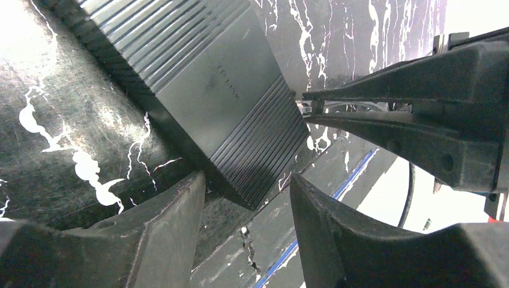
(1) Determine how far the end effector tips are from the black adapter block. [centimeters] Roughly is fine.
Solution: approx. 8 cm
